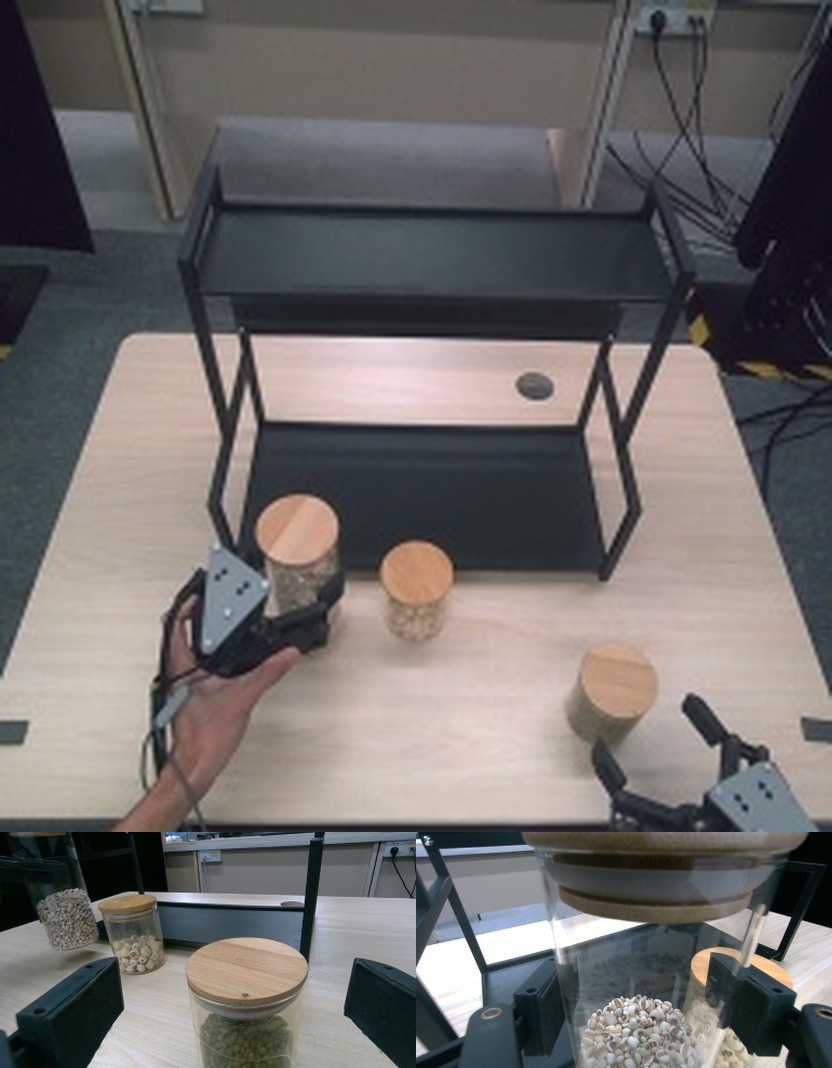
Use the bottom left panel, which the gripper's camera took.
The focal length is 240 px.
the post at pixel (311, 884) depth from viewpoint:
22.8 cm
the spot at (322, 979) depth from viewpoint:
26.0 cm
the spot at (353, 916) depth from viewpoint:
45.3 cm
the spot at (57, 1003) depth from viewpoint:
6.1 cm
